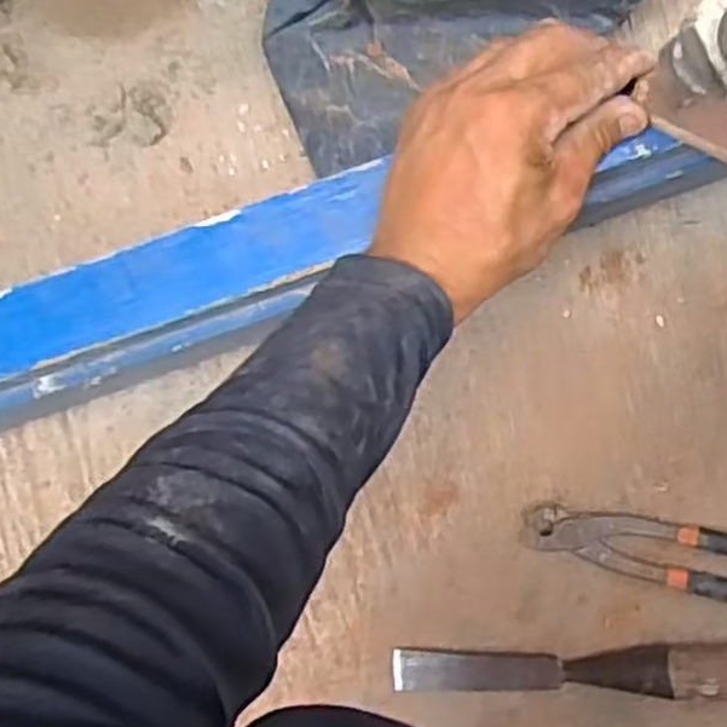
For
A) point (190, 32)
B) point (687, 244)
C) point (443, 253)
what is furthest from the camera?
point (190, 32)

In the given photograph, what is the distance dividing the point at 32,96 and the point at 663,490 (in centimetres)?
47.8

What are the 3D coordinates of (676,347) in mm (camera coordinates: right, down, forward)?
(202, -10, 545)

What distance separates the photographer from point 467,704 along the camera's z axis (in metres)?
0.578

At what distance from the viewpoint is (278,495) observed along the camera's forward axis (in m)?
0.321

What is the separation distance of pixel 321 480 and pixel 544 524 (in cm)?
26.2

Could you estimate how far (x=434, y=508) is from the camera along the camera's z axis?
58.0 cm

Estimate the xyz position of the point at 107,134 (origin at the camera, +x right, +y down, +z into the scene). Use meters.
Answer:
(-0.159, -0.147, 0.609)

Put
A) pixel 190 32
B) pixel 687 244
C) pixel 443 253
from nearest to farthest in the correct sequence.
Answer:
pixel 443 253 → pixel 687 244 → pixel 190 32

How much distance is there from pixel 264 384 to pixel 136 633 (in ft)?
0.329

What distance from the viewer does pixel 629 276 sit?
548 millimetres

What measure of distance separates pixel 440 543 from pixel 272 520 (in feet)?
0.925

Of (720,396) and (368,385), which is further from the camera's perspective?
(720,396)

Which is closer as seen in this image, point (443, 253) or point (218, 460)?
point (218, 460)

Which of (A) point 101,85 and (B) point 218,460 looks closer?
(B) point 218,460

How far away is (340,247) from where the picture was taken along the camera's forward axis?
44.0cm

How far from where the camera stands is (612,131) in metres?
0.392

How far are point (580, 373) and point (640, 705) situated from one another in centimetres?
22.2

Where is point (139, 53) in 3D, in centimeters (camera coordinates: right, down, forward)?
(-13.8, -19.9, 60.4)

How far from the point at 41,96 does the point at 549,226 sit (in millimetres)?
383

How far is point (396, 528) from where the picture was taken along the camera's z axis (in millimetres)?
588

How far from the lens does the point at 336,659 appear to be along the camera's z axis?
593 millimetres

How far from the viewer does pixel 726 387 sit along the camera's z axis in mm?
542
